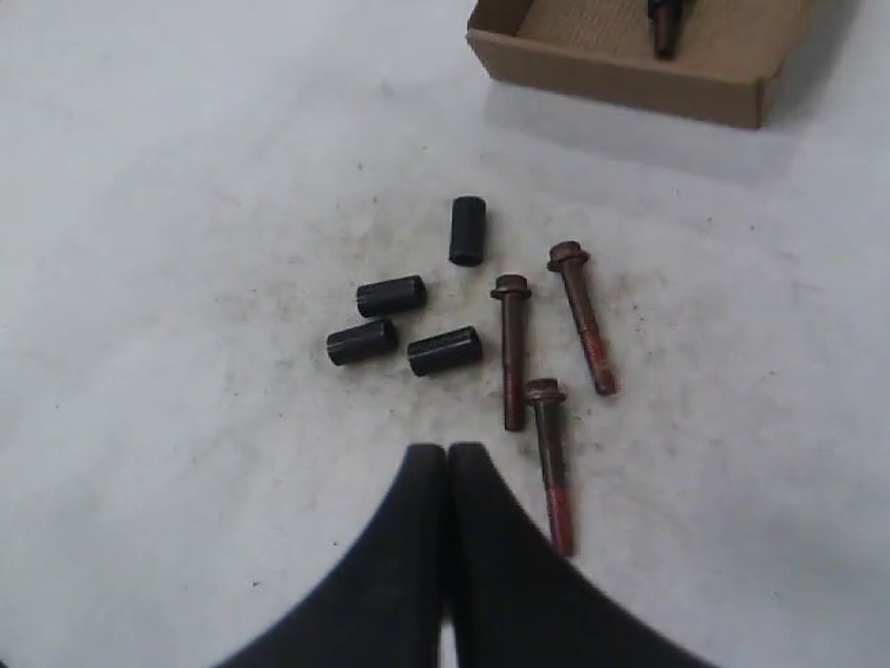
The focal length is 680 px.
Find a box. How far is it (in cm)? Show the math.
Position in the image: (626, 77)
Endpoints: (483, 64), (782, 64)
Size in the image = 782 - 483 = 299 px
True size ≈ 15.3 cm
Distance from the camera = focal length · true size / size in the image = 680 · 15.3 / 299 = 34.8 cm
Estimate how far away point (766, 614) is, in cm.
25.8
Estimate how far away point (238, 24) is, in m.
0.493
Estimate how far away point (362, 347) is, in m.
0.348
